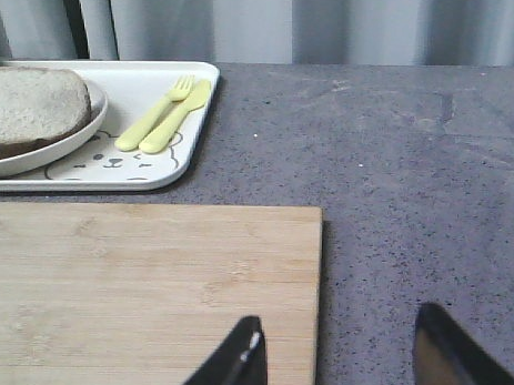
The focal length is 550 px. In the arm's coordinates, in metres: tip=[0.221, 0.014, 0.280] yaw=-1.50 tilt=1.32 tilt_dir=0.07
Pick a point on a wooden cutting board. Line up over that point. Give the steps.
Wooden cutting board: pixel (148, 304)
Going straight down, the gripper lands: below the picture
Offset right in the picture ≈ -0.124 m
Offset up in the picture ≈ 0.168 m
Picture right, in the arm's axes = (cos(yaw), sin(yaw)) = (cos(-1.50), sin(-1.50)) = (0.071, -0.997)
Picture up, in the arm's axes = (-sin(yaw), cos(yaw)) = (0.997, 0.071)
Move = offset right × picture right + offset up × picture up = -0.124 × (0.071, -0.997) + 0.168 × (0.997, 0.071) = (0.159, 0.136) m
Target = tip + move = (0.221, 0.014) + (0.159, 0.136) = (0.380, 0.150) m
Length of the move = √(0.159² + 0.136²) = 0.209 m
Already lined up (within 0.02 m)? 0.209 ≥ 0.02, so no
